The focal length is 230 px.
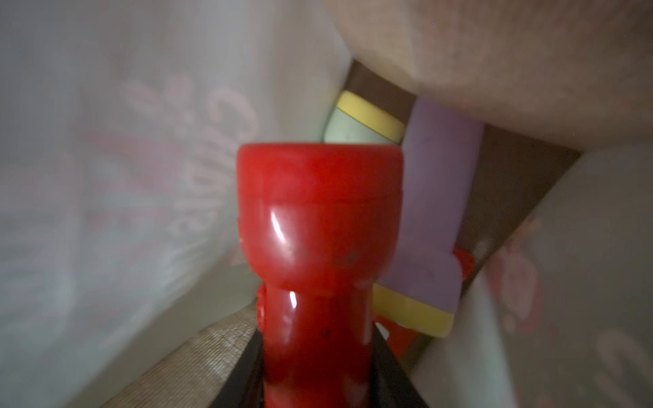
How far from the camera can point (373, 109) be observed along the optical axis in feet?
0.487

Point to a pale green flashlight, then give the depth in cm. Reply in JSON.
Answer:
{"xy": [344, 132], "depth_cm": 15.5}

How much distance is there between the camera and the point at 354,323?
0.062 metres

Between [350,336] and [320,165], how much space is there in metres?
0.044

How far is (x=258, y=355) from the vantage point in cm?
6.5

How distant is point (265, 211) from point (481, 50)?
0.079 meters

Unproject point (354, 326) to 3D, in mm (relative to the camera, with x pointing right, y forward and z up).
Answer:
(10, 62, -31)

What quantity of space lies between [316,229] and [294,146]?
1.9cm

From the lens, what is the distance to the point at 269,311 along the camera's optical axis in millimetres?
64

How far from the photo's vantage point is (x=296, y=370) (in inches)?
2.38

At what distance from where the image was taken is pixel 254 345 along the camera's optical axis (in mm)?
68

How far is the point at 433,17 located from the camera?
6.7 centimetres

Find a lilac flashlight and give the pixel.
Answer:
(434, 198)

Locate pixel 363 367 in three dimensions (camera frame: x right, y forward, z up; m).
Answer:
(0.013, 0.064, -0.043)

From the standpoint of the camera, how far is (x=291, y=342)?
0.061 metres

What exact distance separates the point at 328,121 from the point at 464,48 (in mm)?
96
